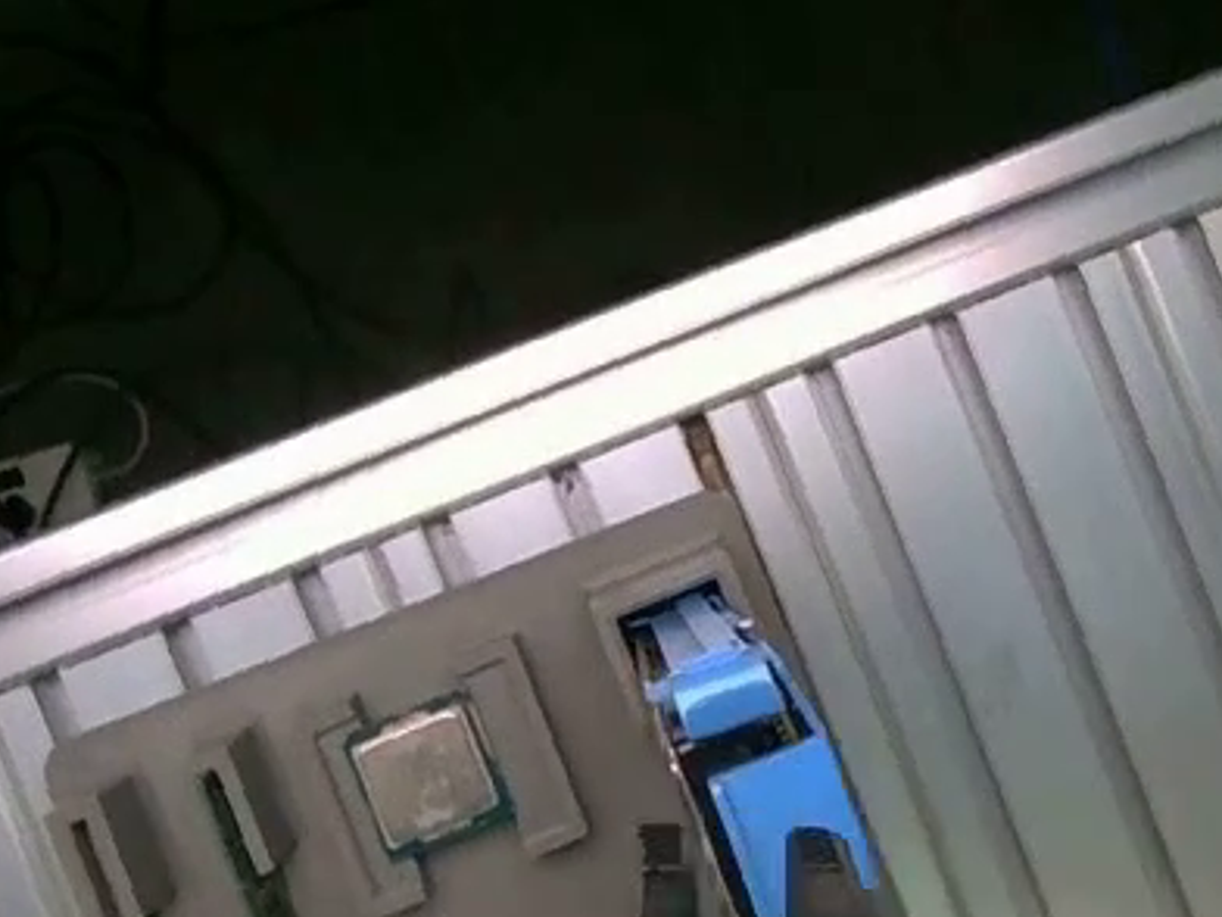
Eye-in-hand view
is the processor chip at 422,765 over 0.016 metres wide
Yep
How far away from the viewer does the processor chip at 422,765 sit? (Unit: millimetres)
332
